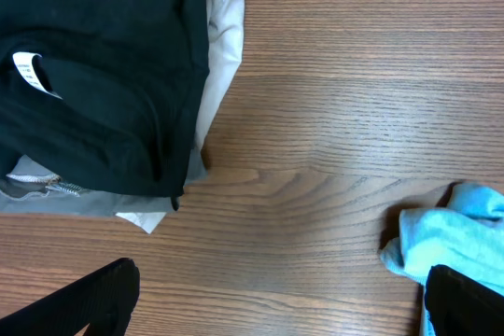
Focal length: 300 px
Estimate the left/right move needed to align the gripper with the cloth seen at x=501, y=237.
My estimate is 18.2 centimetres to the right.
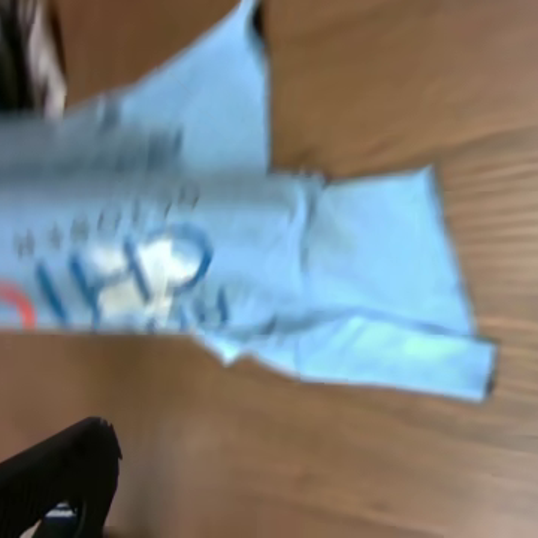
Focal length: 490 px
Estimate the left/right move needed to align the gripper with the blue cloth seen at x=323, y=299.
My estimate is 1.8 centimetres to the left.
